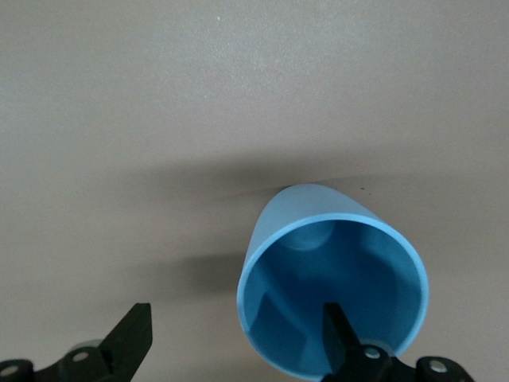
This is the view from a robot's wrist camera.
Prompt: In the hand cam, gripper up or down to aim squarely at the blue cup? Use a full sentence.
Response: In the gripper's camera frame, the direction toward the blue cup is up.

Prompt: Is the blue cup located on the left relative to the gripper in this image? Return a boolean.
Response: false

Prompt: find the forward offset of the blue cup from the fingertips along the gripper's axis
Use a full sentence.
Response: Along where the gripper points, the separation between its tips and the blue cup is 5.9 cm.

